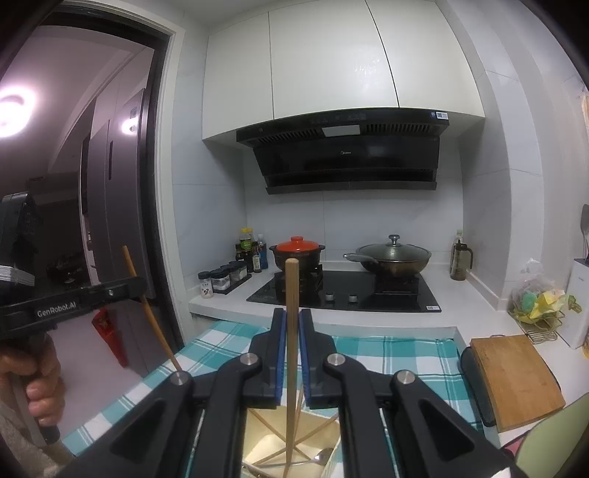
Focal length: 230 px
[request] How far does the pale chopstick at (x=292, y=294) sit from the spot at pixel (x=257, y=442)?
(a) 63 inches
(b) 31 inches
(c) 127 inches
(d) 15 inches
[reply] d
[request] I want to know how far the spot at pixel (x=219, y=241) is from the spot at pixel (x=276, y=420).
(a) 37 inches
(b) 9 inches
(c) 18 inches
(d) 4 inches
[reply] a
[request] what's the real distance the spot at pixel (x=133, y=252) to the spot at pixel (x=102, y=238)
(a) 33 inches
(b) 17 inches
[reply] b
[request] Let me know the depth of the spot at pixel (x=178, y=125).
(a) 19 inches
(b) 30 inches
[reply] b
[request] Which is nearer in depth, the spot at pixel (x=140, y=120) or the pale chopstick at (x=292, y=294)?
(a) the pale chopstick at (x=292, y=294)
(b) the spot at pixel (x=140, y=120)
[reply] a
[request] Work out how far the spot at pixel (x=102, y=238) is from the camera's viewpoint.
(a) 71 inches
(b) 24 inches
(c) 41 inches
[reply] c
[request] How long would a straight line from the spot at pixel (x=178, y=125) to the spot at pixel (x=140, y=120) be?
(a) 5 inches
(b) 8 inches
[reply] b
